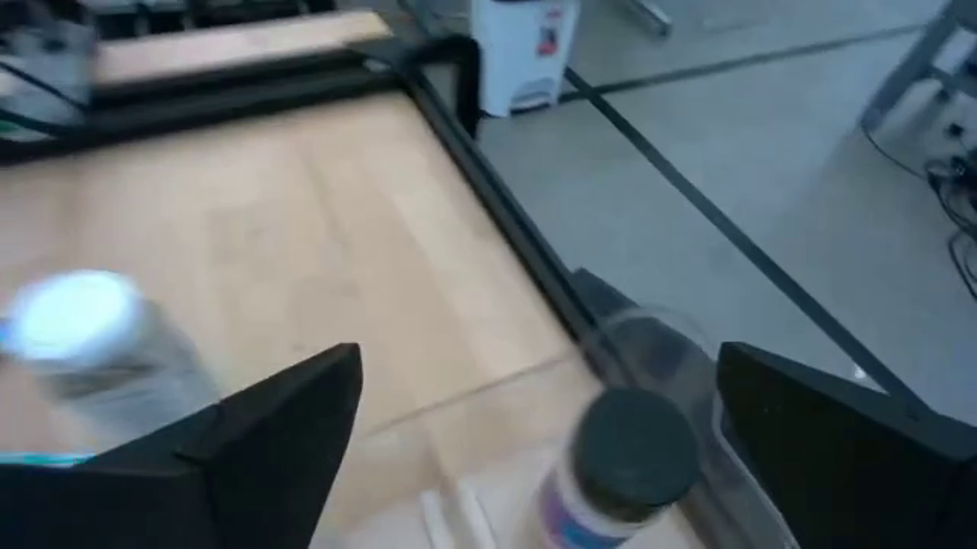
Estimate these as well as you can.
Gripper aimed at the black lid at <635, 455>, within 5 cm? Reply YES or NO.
NO.

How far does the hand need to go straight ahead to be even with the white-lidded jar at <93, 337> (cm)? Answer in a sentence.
The approach depth from the fingertips to the white-lidded jar at <93, 337> is about 7.8 cm.

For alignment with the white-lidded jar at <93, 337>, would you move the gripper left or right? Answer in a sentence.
In the photo, the white-lidded jar at <93, 337> is found to the left of the gripper.

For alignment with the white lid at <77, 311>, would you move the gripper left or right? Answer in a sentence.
To reach the white lid at <77, 311>, the hand has to go left.

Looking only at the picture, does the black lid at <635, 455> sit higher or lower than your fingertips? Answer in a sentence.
In the picture, the black lid at <635, 455> appears lower than the fingertips.

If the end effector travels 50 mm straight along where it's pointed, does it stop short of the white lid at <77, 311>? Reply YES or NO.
YES.

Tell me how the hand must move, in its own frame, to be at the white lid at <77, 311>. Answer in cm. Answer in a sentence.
The fingertips will meet the white lid at <77, 311> after a gripper-frame move of 18.0 cm to the left, 2.8 cm down and 8.6 cm forward.

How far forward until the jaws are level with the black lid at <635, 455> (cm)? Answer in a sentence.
For the fingertips to be even with the black lid at <635, 455>, the arm must advance 4.7 cm.

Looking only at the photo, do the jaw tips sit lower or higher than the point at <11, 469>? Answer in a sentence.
The jaw tips are higher in the photo.

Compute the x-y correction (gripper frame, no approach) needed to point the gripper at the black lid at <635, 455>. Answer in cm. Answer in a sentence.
The in-plane displacement from the gripper axis to the black lid at <635, 455> amounts to 4.1 cm to the right and 6.6 cm down.

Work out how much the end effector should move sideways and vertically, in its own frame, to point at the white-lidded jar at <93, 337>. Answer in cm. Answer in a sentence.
The alignment correction needed for the white-lidded jar at <93, 337> in the gripper's frame is 17.0 cm to the left and 3.6 cm down.

